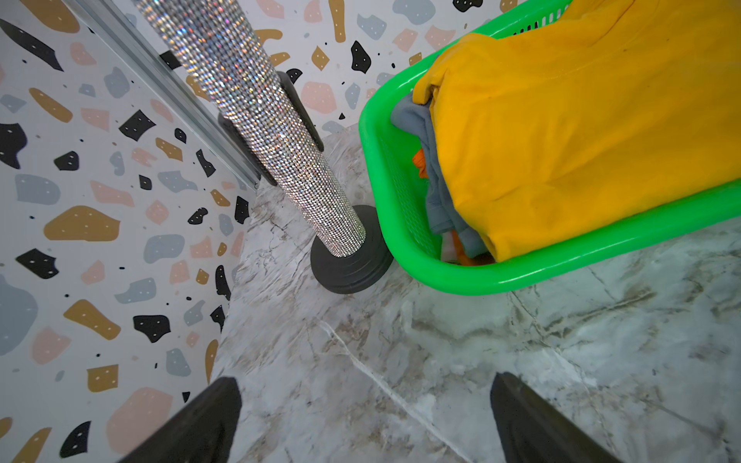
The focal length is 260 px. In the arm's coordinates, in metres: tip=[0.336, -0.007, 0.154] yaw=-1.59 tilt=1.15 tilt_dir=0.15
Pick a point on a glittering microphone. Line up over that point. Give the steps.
Glittering microphone: pixel (260, 120)
Going straight down, the gripper lands at: (433, 419)
Gap right in the picture ≈ -0.042 m
Gap up in the picture ≈ 0.116 m
Picture right, in the arm's axes = (cos(yaw), sin(yaw)) = (cos(-1.59), sin(-1.59)) = (-0.019, -1.000)
Picture up, in the arm's axes = (-sin(yaw), cos(yaw)) = (1.000, -0.019)
Move = gap right * picture right + gap up * picture up = -0.042 * (-0.019, -1.000) + 0.116 * (1.000, -0.019) = (0.117, 0.040) m
Target = tip + move = (0.336, -0.007) + (0.117, 0.040) = (0.453, 0.033) m
Length of the move = sqrt(0.117^2 + 0.040^2) = 0.124 m
Lined up to begin with (within 0.02 m)? 0.124 >= 0.02, so no
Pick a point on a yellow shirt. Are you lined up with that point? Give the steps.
Yellow shirt: pixel (581, 132)
Going straight down, the gripper lands at: (433, 419)
Gap right in the picture ≈ 0.141 m
Gap up in the picture ≈ 0.144 m
Picture right, in the arm's axes = (cos(yaw), sin(yaw)) = (cos(-1.59), sin(-1.59)) = (-0.019, -1.000)
Picture up, in the arm's axes = (-sin(yaw), cos(yaw)) = (1.000, -0.019)
Move = gap right * picture right + gap up * picture up = 0.141 * (-0.019, -1.000) + 0.144 * (1.000, -0.019) = (0.141, -0.144) m
Target = tip + move = (0.336, -0.007) + (0.141, -0.144) = (0.477, -0.151) m
Length of the move = sqrt(0.141^2 + (-0.144)^2) = 0.202 m
Lined up (within 0.02 m)? 0.202 >= 0.02, so no
